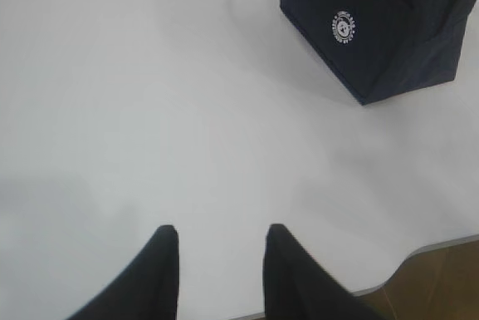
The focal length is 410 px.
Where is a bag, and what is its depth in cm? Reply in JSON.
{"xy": [383, 22], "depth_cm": 38.6}
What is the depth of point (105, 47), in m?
0.533
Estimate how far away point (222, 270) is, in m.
0.349
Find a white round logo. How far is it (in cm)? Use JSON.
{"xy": [343, 26], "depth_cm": 43.5}
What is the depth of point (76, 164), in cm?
42.2
